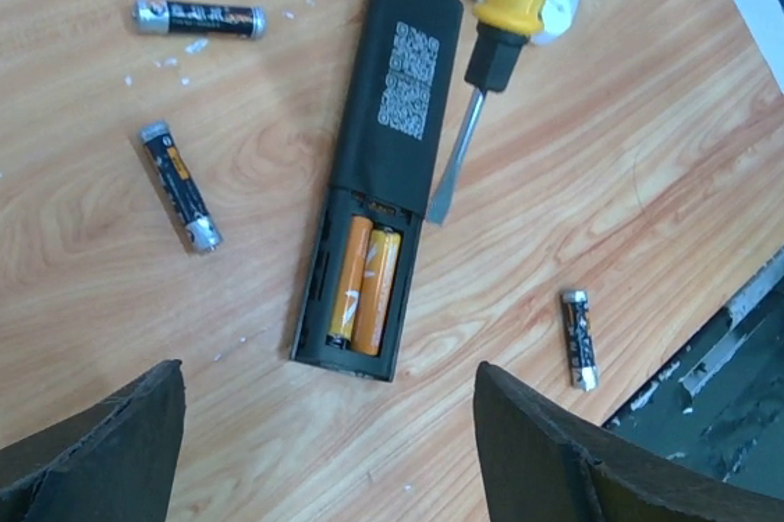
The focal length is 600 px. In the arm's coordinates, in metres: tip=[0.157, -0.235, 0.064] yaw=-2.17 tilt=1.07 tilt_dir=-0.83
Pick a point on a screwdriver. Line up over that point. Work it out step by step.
Screwdriver: pixel (508, 6)
Spot straight below the gripper: (259, 376)
Gap right in the image ≈ 0.035 m
Gap up in the image ≈ 0.092 m
Image right, in the arm's axes = (cos(yaw), sin(yaw)) = (cos(-2.17), sin(-2.17)) = (-0.564, -0.826)
Image up, in the arm's axes = (-sin(yaw), cos(yaw)) = (0.826, -0.564)
Move = gap right · image right + gap up · image up = 0.035 · (-0.564, -0.826) + 0.092 · (0.826, -0.564) = (0.056, -0.081) m
New position = tip + move = (0.157, -0.235) + (0.056, -0.081) = (0.213, -0.316) m
Length of the move = √(0.056² + (-0.081)²) = 0.098 m
Lined up before moving (within 0.02 m)? 0.098 ≥ 0.02, so no
